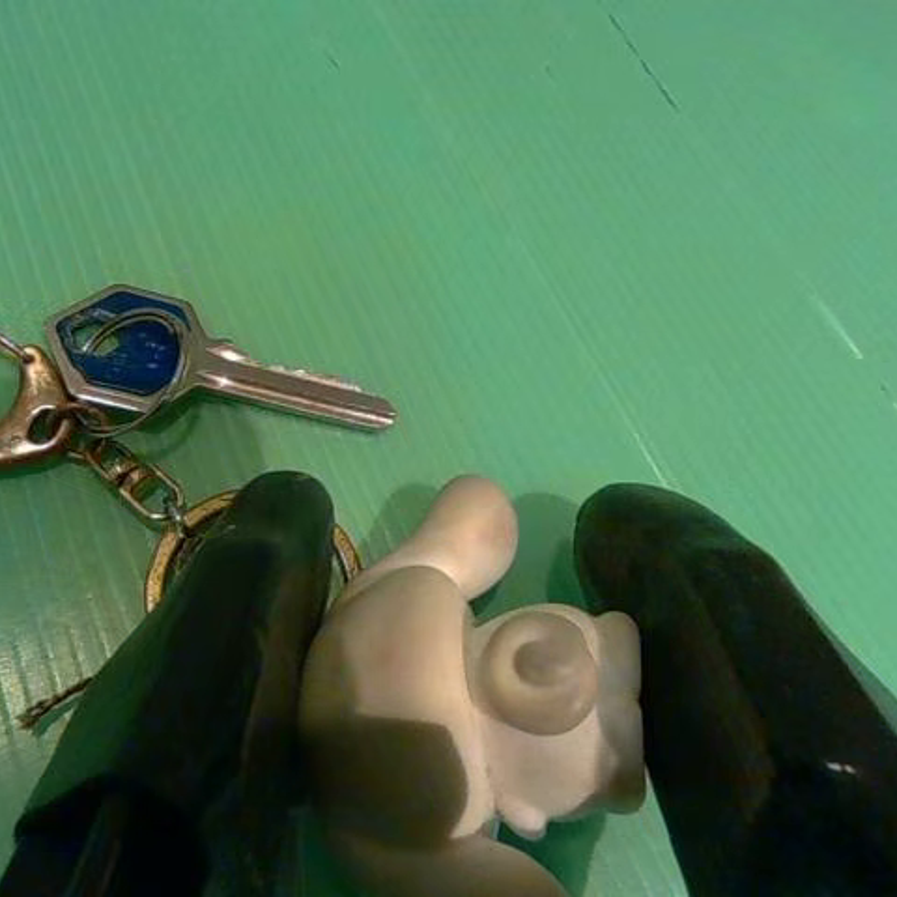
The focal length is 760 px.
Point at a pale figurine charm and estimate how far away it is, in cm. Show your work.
Position in the image: (456, 699)
Edge pixels: (340, 859), (583, 611)
Span in the image = √((583 - 340)² + (859 - 611)²) = 347 px
Actual span ≈ 3.6 cm
Distance = focal length · actual span / span in the image = 760 · 3.6 / 347 = 7.9 cm
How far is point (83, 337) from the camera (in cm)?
11.2
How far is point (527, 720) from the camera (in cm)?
7.6
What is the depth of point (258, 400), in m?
0.116
